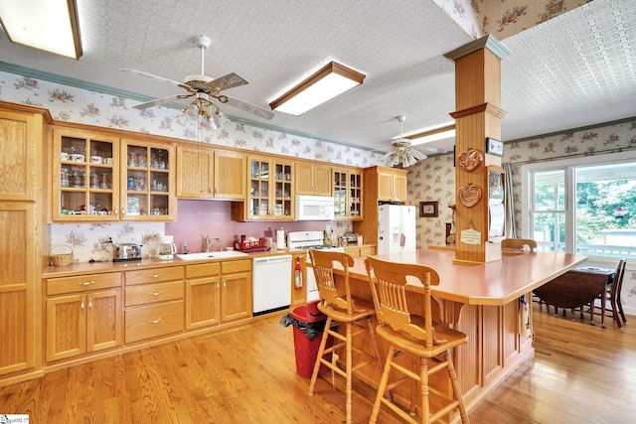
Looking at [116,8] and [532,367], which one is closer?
[116,8]

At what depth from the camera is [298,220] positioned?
4.57 metres

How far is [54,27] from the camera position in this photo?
203cm

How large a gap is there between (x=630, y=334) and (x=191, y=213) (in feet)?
17.6

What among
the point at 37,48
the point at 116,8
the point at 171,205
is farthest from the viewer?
the point at 171,205

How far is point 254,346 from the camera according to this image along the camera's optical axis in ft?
9.71

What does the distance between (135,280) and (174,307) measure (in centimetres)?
49

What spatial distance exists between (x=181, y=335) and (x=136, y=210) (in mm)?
1466

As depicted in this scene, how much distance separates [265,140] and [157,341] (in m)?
2.93

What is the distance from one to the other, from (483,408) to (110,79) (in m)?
4.32

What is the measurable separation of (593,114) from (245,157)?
15.3 ft

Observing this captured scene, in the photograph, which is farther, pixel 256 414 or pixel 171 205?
pixel 171 205

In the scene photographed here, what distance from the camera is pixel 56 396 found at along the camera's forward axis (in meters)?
2.14

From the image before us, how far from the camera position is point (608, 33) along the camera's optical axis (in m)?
2.13

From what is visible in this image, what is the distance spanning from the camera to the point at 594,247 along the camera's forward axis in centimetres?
432

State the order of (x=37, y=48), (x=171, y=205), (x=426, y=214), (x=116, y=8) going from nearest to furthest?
(x=116, y=8), (x=37, y=48), (x=171, y=205), (x=426, y=214)

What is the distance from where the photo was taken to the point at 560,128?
4.41 m

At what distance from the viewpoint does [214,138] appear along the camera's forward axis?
3840 mm

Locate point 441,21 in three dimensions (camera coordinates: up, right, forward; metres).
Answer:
(1.34, 0.87, 2.01)

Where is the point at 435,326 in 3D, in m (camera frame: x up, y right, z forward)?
(-0.67, 0.69, 1.69)

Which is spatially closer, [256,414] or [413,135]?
[256,414]

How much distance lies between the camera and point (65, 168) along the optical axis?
285cm

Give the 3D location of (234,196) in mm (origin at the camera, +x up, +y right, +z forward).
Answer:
(210, -1110, 3799)
